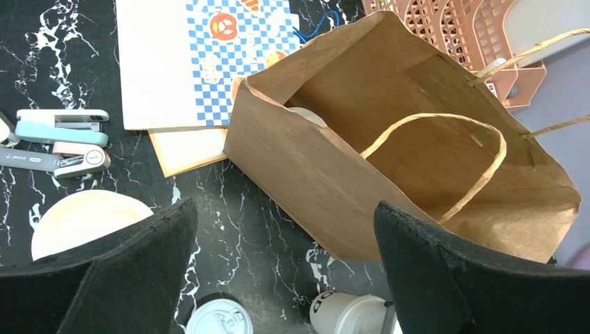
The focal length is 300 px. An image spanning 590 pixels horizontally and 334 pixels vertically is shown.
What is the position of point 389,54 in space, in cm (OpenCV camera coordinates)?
(8.4, -9.7, 25.2)

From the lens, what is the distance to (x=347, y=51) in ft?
0.898

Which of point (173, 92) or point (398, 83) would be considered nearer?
point (398, 83)

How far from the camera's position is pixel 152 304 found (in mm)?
100

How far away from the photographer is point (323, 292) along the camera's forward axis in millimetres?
473

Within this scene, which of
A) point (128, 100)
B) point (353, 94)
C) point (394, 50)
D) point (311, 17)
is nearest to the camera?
point (394, 50)

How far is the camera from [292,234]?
489 millimetres

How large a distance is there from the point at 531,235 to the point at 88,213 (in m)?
0.397

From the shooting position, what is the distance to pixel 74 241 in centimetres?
25.5

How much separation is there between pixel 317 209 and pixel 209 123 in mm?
229

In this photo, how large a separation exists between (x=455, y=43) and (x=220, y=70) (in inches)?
21.39

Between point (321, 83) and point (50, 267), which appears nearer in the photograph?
point (50, 267)

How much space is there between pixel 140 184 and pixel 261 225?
190mm

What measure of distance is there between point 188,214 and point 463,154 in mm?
298

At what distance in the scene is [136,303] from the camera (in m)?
0.090

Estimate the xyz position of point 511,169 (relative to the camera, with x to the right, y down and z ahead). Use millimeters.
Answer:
(216, -1, 291)

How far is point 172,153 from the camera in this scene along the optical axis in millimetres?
454

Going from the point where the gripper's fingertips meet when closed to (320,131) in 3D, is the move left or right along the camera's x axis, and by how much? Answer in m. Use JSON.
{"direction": "right", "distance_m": 0.022}

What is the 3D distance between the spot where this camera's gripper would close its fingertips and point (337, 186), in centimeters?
10.1

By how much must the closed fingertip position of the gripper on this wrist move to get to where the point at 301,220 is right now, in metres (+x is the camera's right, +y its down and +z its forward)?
(0.020, 0.056, 0.291)

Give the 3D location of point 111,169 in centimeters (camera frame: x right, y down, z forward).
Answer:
(-25.7, -0.1, 43.2)

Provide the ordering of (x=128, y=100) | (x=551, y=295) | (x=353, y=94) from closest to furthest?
(x=551, y=295)
(x=353, y=94)
(x=128, y=100)

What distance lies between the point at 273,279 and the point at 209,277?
9.7 cm

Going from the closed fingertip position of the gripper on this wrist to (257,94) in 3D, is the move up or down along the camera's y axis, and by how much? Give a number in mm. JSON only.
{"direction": "up", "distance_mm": 66}

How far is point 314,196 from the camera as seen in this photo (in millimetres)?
306

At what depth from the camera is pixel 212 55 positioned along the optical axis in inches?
19.10

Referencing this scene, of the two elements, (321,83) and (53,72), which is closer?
(321,83)
